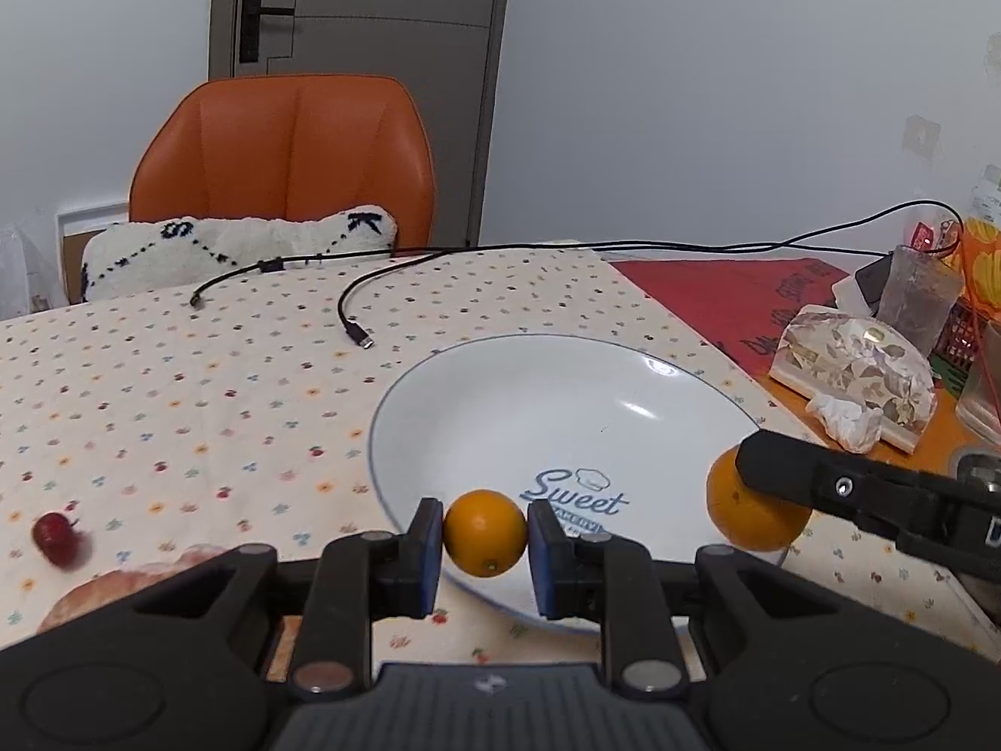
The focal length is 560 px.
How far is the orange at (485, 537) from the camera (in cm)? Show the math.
Actual size: about 2.4 cm
Opposite edges: (485, 489), (485, 577)
Size in pixels = 577 - 489 = 88 px
Depth = focal length * actual size / size in pixels = 560 * 2.4 / 88 = 15.3 cm
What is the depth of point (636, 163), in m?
1.134
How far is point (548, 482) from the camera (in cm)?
27.7
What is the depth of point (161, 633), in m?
0.061
